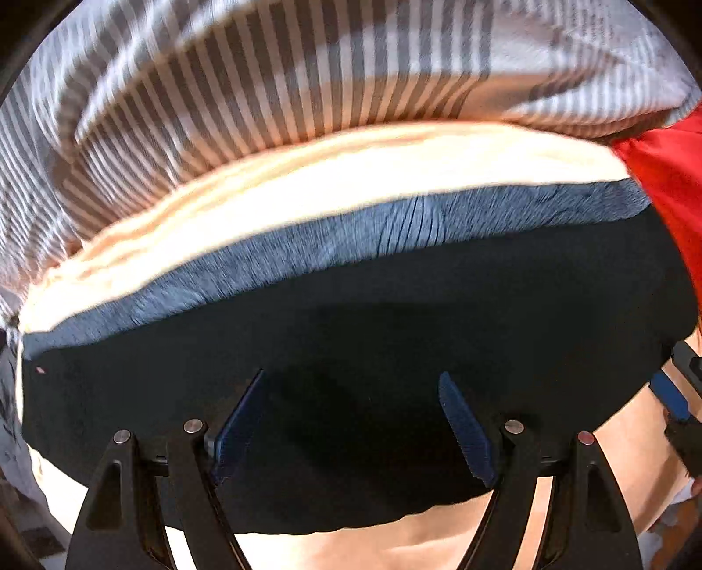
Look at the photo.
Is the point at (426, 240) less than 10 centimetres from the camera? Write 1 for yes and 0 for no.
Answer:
0
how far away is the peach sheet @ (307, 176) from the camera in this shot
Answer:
Maybe 15.0 centimetres.
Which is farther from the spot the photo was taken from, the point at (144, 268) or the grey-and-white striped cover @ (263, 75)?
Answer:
Farther: the point at (144, 268)
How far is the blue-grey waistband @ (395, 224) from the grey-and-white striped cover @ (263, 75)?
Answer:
The distance is about 10.4 centimetres.
